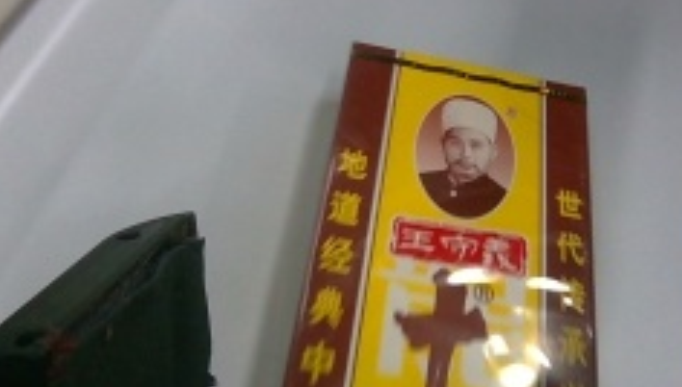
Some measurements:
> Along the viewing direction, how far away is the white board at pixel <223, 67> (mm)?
around 178 millimetres
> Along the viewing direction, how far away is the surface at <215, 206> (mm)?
around 155 millimetres
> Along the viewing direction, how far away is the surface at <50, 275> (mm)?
around 143 millimetres
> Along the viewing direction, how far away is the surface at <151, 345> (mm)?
around 78 millimetres
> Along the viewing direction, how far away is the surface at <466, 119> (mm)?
around 143 millimetres
